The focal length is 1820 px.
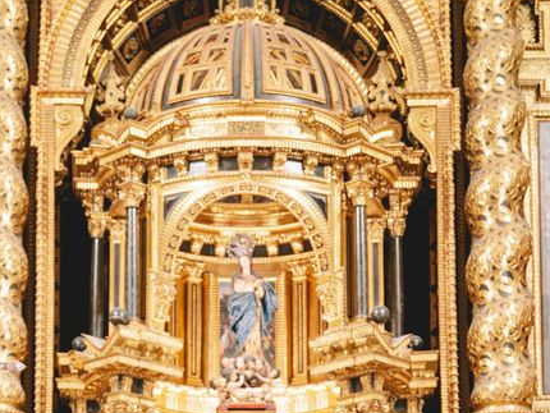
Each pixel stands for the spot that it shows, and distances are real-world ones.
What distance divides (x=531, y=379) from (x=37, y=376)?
514 cm

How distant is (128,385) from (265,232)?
277 centimetres

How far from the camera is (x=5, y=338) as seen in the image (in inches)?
728

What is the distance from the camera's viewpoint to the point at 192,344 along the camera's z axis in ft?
66.3

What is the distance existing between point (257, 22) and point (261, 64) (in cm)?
93

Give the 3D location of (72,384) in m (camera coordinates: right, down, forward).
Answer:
(-2.10, 1.84, 18.90)

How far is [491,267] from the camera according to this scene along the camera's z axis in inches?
747

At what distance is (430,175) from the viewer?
19.9 meters

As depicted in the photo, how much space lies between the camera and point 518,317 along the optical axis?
61.6ft

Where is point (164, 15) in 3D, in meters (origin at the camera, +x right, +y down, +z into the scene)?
(-1.29, -2.23, 21.28)

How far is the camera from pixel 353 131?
1907 cm

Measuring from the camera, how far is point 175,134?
19043 millimetres

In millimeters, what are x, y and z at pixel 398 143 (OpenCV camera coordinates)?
(1328, -675, 19661)

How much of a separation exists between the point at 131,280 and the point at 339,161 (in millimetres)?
2494

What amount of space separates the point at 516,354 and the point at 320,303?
7.24 feet

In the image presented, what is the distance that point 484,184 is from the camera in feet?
62.9

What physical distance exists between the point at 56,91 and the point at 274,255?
9.88ft

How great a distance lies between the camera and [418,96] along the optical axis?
65.3 feet
